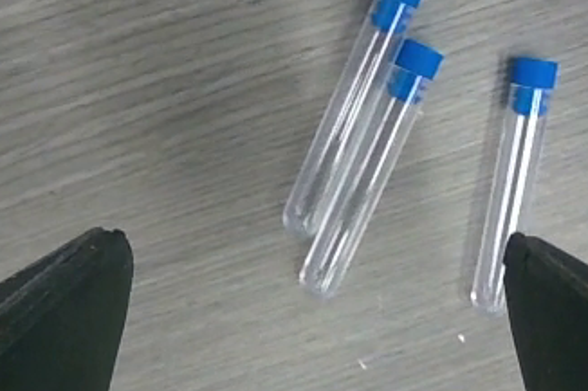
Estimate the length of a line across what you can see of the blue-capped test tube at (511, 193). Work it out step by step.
True size ≈ 8.5 cm
Endpoints: (490, 313), (536, 59)
Size in the image = √((536 - 490)² + (313 - 59)²) = 258 px
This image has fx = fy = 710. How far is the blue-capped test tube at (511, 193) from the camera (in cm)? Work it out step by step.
Depth = focal length · true size / size in the image = 710 · 8.5 / 258 = 23.4 cm
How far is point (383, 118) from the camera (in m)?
0.219
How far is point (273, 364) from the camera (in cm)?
23.1
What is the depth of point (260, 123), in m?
0.214
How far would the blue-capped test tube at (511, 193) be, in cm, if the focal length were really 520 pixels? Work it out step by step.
Depth = focal length · true size / size in the image = 520 · 8.5 / 258 = 17.1 cm
